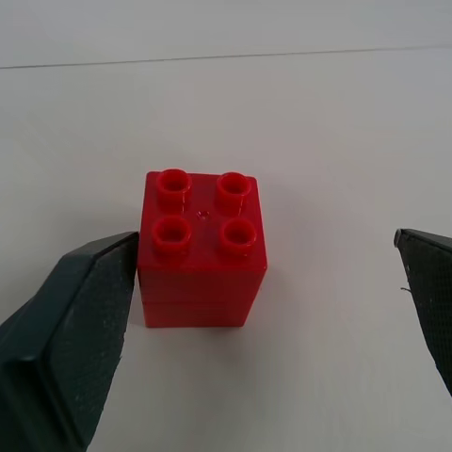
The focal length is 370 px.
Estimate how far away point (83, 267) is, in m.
0.07
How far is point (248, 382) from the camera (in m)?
0.11
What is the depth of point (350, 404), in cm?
11.3
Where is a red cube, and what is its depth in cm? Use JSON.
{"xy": [201, 247], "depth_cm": 9.3}
